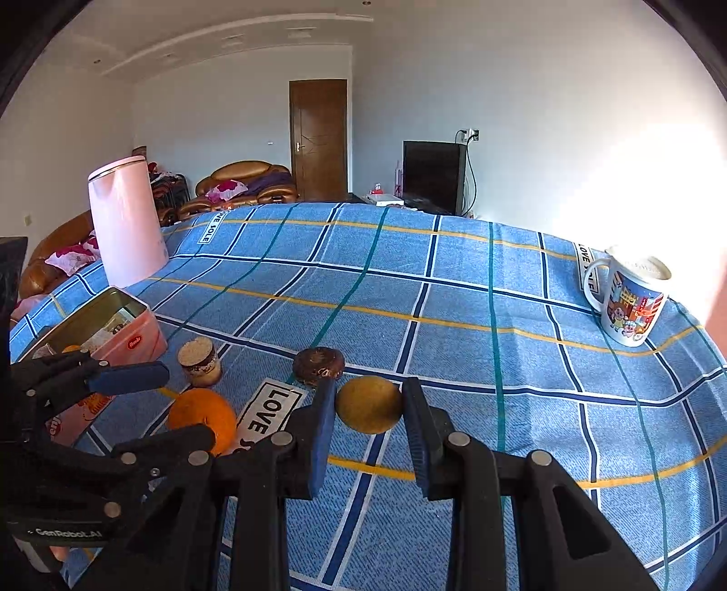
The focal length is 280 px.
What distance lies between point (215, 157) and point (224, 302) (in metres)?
4.276

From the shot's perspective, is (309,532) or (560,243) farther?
(560,243)

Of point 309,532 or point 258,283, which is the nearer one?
point 309,532

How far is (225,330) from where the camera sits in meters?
0.255

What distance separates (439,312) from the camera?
0.279 m

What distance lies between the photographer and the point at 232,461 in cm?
7.0

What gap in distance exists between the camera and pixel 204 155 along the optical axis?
10.324 feet

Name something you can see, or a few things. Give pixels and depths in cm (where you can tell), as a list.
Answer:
- pink kettle [126, 223]
- printed mug [632, 299]
- yellow-brown round fruit [368, 405]: 11.0 cm

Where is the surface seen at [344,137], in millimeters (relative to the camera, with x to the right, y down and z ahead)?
(-351, -2784, 3795)

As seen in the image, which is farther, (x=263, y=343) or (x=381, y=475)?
(x=263, y=343)

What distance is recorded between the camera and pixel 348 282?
331 millimetres

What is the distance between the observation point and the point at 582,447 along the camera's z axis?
5.36 inches

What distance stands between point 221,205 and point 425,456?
3370 mm

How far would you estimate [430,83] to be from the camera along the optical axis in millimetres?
1567

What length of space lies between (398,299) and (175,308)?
27.2 centimetres

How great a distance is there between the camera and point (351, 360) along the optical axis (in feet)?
0.741

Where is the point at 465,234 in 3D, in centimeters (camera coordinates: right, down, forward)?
(13.4, -10.8, 35.5)

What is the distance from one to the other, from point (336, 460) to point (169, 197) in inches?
164.79
